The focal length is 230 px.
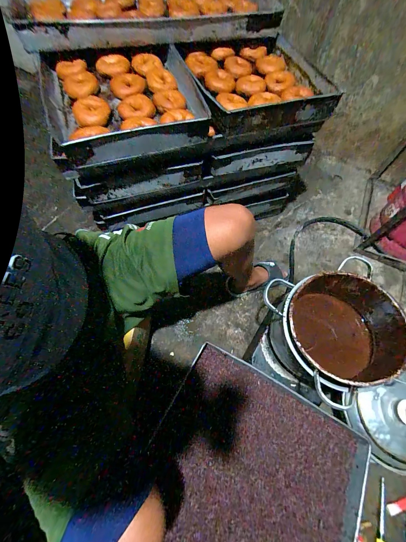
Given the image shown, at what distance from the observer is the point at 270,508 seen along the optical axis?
0.488 meters

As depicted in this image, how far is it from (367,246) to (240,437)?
0.935 metres

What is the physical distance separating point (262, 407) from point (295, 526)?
21.9 centimetres

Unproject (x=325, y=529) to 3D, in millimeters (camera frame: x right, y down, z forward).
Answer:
(256, 541, 478)

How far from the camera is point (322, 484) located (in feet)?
1.684

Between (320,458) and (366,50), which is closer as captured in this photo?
(320,458)

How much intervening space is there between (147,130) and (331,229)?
921mm

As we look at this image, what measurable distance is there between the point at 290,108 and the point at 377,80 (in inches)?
29.73

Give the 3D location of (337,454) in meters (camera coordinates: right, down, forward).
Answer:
(0.317, 0.432, 0.538)

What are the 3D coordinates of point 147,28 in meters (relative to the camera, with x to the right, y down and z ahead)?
(-0.170, -0.740, 0.698)

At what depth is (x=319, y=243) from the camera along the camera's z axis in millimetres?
1038

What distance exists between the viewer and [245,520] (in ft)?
1.580

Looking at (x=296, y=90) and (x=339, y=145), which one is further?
(x=339, y=145)

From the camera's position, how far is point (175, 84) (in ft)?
2.207

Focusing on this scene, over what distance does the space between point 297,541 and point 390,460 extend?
0.307m

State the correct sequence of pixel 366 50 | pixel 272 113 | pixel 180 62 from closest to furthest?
pixel 272 113 < pixel 180 62 < pixel 366 50

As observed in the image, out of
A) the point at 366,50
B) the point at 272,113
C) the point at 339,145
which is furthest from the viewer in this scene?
the point at 339,145

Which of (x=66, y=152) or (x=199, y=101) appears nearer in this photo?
(x=66, y=152)

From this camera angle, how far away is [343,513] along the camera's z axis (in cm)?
49.2

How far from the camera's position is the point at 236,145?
0.663 meters

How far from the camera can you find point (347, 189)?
4.425 ft

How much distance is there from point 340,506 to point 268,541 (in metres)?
0.173

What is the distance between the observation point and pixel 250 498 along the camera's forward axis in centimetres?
49.7
